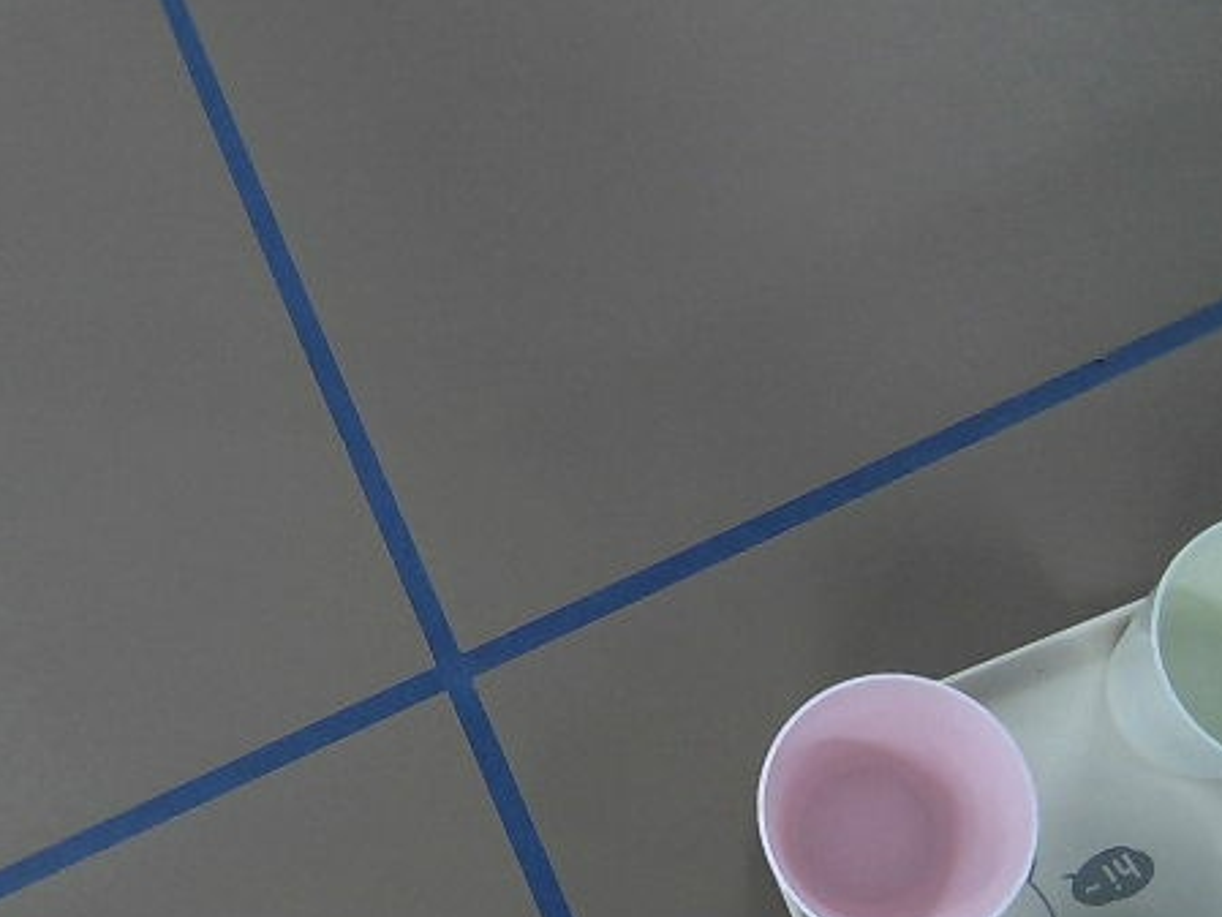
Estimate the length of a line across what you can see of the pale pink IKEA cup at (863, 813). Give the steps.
True size ~ 8.5 cm
Endpoints: (760, 813), (1035, 813)
Apparent size = 1035 - 760 = 275 px
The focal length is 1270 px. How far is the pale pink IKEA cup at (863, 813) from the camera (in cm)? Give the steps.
Distance from the camera = focal length * true size / apparent size = 1270 * 8.5 / 275 = 39.3 cm
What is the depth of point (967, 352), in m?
0.478
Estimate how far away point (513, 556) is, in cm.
47.5
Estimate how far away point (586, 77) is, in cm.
52.8
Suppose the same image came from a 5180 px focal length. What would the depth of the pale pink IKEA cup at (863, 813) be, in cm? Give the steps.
Distance from the camera = focal length * true size / apparent size = 5180 * 8.5 / 275 = 160.1 cm
